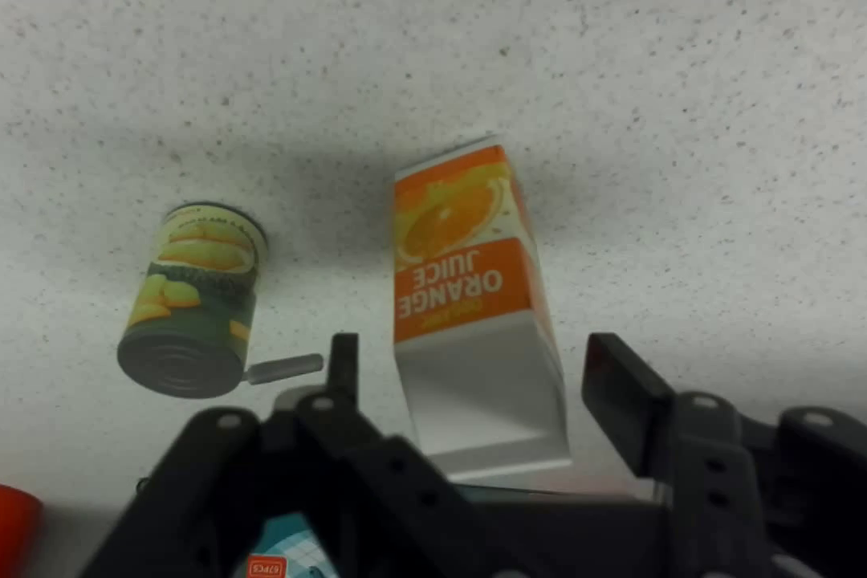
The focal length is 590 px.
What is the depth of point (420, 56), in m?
0.175
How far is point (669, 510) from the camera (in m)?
0.085
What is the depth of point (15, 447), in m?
0.419
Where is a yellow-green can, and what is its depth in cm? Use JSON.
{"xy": [197, 298], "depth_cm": 19.7}
